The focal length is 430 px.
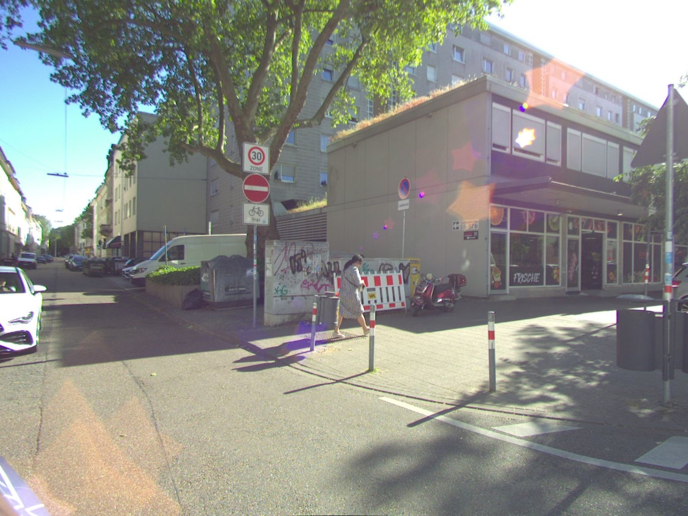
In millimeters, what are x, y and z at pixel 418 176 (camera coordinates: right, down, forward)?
(2894, -3067, 16705)

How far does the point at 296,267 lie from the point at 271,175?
1999 mm

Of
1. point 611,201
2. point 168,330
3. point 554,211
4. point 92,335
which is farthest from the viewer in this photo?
point 554,211

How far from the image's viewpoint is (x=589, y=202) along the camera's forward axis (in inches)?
571

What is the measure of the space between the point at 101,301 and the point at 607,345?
18.3m

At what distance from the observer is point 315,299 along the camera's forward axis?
9695 millimetres

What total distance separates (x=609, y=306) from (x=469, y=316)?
20.7ft

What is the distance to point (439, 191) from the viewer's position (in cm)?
1578

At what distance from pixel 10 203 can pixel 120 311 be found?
61.5 metres

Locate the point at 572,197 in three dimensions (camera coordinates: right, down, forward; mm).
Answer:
(7105, -1846, 13416)

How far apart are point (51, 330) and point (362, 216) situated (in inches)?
507

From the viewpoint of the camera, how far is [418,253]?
16657 millimetres

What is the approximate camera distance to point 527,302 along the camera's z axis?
15039 millimetres

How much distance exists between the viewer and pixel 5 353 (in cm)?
642

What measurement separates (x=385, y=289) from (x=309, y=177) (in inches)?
922

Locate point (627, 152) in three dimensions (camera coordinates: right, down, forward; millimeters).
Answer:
(12885, -4676, 19585)

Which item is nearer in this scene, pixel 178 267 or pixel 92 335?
pixel 92 335

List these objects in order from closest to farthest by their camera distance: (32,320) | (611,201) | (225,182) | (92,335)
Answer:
(32,320)
(92,335)
(611,201)
(225,182)

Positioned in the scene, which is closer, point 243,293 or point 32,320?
point 32,320

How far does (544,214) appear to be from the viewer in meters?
15.8

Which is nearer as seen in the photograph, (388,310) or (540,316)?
(388,310)

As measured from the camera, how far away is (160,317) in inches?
527

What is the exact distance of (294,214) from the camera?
26657 mm
